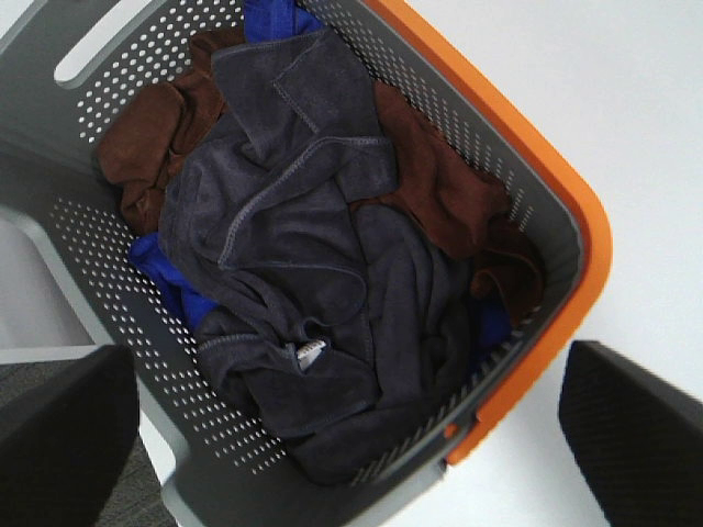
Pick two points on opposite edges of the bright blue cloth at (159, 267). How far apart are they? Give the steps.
True size ≈ 8.6 cm
Edges: (135, 239), (201, 317)
Apparent size = √((201 - 135)² + (317 - 239)²) = 102 px
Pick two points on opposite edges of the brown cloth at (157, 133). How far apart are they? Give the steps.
True size ≈ 16.5 cm
Edges: (121, 198), (217, 30)
Apparent size = √((217 - 121)² + (198 - 30)²) = 193 px
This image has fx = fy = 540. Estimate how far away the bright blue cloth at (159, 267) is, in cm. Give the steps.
Distance = focal length × true size / apparent size = 540 × 8.6 / 102 = 45.5 cm
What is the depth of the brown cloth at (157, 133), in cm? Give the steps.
Distance = focal length × true size / apparent size = 540 × 16.5 / 193 = 46.2 cm
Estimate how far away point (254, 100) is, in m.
0.416
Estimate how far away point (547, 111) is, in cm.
46.3
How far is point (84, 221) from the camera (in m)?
0.420
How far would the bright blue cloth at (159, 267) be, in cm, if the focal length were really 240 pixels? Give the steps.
Distance = focal length × true size / apparent size = 240 × 8.6 / 102 = 20.2 cm
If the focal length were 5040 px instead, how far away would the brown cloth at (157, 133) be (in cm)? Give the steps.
Distance = focal length × true size / apparent size = 5040 × 16.5 / 193 = 430.9 cm
